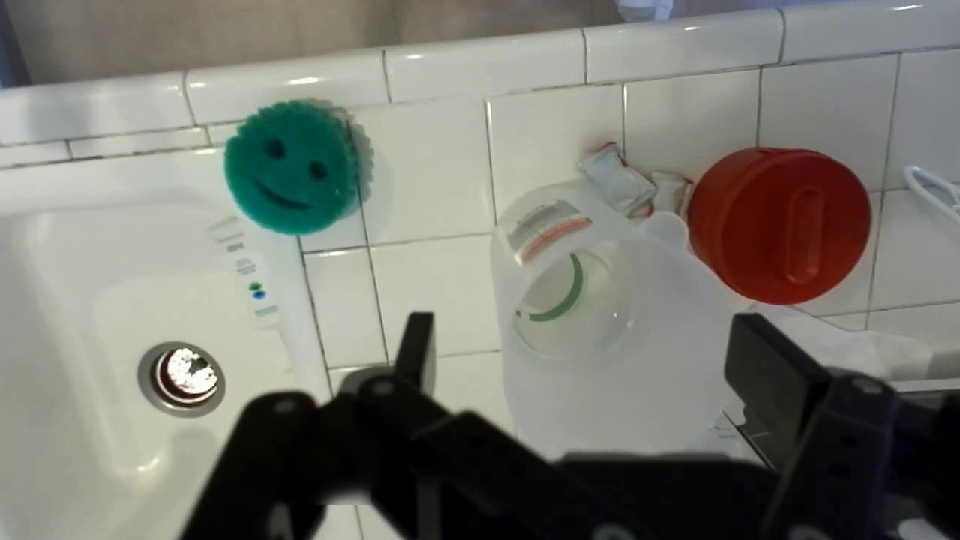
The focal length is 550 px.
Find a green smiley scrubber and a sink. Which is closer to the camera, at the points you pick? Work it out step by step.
Green smiley scrubber: at (292, 166), depth ≈ 40.9 cm
Sink: at (76, 315), depth ≈ 67.9 cm
Comparison: 40.9 < 67.9
Closer to the camera: green smiley scrubber
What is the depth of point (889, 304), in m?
0.506
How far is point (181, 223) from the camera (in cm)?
64.2
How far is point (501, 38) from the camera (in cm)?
42.9
